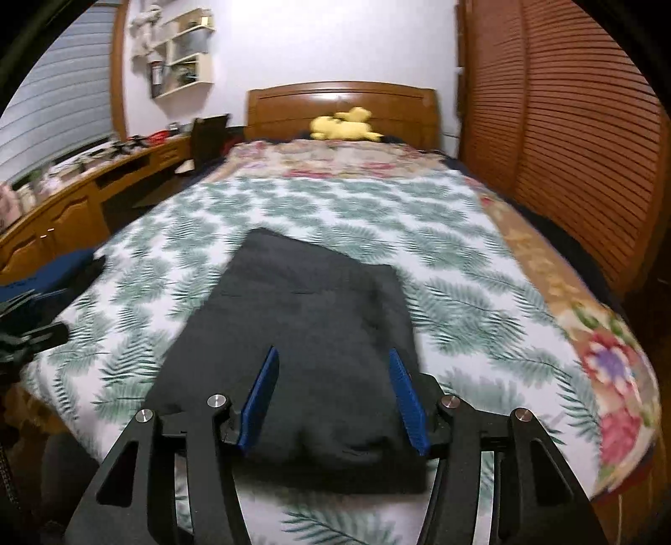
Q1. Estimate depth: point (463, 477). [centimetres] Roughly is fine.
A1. The camera is 5 centimetres from point (463, 477).

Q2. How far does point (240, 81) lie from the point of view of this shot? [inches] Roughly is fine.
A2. 65 inches, roughly.

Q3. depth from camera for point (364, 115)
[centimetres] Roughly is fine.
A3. Somewhere near 163 centimetres.

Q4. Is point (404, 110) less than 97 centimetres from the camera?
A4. no

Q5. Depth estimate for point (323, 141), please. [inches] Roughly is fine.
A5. Roughly 60 inches.

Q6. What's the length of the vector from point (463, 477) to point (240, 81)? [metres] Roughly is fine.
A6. I get 2.52 metres.

